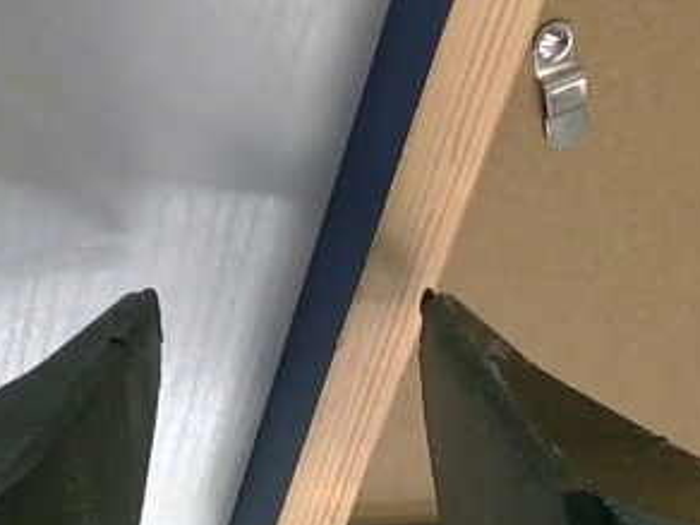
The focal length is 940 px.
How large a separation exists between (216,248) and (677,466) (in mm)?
96

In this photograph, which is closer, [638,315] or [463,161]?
[463,161]

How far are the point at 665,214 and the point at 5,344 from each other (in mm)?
122

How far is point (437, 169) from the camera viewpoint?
14.2 cm

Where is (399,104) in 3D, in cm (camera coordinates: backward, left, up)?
(-14.0, -0.7, 2.4)

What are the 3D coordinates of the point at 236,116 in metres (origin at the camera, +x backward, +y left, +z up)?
(-0.149, 0.018, 0.024)

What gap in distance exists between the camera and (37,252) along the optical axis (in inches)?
6.00

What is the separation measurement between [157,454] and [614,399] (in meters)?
0.095

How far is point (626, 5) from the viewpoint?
154 millimetres

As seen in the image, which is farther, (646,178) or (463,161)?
(646,178)

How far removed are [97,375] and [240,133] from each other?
0.057 meters

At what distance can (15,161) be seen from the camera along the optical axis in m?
0.143

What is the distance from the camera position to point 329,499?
0.562ft

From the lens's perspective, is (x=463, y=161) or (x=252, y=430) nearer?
(x=463, y=161)

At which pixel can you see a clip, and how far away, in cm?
(564, 80), 15.4 cm

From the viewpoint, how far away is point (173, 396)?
17.7 cm

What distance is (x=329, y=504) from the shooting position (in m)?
0.172

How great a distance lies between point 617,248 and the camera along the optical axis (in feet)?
0.592
